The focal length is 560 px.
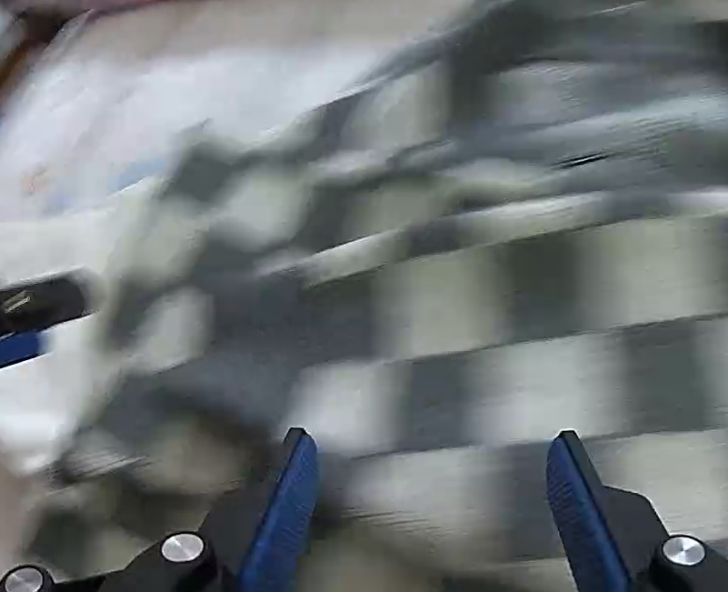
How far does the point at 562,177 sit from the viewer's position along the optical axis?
27.9 centimetres

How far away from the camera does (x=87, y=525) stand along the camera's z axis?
30.2 cm

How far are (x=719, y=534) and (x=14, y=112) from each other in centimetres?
85.6

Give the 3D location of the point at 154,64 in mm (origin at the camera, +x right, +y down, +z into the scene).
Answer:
(-236, -254, 555)

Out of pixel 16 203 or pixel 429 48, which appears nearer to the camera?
pixel 429 48

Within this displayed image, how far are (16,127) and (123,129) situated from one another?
247mm

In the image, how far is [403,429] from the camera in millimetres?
222

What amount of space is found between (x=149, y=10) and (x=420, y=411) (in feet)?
2.18

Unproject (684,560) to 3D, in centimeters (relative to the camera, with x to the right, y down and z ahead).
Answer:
(4.6, 3.9, 6.7)

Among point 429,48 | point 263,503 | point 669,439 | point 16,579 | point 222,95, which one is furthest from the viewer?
point 222,95

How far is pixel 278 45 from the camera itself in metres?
0.49

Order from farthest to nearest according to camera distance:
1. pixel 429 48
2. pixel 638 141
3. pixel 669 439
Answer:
pixel 429 48
pixel 638 141
pixel 669 439

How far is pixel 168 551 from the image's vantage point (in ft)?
0.26

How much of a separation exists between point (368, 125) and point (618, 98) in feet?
0.52

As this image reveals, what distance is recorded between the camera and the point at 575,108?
11.78 inches

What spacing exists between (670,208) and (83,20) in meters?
0.84

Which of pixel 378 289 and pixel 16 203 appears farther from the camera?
pixel 16 203

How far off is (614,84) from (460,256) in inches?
6.36

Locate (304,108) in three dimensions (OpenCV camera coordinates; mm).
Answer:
(-48, -146, 425)

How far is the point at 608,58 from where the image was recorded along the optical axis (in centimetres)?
30.8

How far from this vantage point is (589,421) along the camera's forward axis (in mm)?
198

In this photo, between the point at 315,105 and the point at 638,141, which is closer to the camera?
the point at 638,141

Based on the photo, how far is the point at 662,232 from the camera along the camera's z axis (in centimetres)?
21.8
